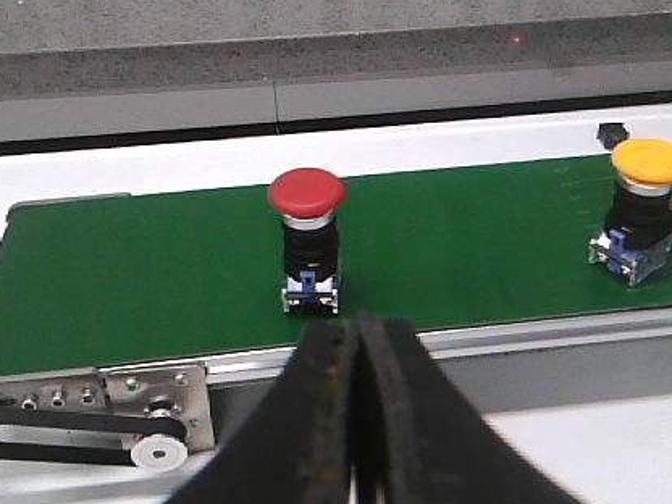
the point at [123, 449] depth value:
414 mm
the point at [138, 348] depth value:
418 mm
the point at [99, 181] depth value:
658 mm
